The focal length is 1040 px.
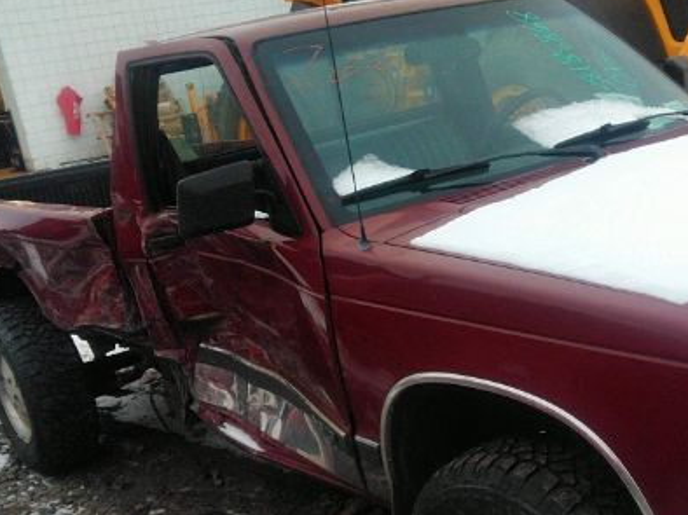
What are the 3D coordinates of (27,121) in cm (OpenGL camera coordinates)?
(-472, 201, -1671)

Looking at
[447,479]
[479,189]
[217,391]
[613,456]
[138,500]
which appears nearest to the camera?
[613,456]

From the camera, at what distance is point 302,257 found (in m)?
3.08

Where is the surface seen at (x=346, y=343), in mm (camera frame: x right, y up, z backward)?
(9, -243, -2964)

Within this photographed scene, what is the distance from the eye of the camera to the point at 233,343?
3687 millimetres

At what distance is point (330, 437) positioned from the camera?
3.21 m

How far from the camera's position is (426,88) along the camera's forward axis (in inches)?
137

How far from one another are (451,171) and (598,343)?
1.13 metres

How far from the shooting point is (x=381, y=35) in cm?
358

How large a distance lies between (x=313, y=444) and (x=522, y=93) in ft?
4.51

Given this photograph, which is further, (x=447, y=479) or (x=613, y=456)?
(x=447, y=479)

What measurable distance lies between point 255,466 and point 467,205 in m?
2.37

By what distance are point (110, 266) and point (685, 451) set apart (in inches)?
111

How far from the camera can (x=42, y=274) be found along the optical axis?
15.7 ft

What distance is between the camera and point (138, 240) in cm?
407

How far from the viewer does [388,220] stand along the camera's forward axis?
118 inches

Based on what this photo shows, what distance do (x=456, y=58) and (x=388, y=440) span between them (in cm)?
140

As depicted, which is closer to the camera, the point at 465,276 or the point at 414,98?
the point at 465,276

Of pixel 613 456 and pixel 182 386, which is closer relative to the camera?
pixel 613 456

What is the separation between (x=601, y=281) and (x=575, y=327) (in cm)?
12

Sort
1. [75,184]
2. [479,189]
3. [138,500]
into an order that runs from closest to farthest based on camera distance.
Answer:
[479,189] → [138,500] → [75,184]

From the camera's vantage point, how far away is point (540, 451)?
246 centimetres

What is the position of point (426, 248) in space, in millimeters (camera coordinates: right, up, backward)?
(217, 22, -2712)
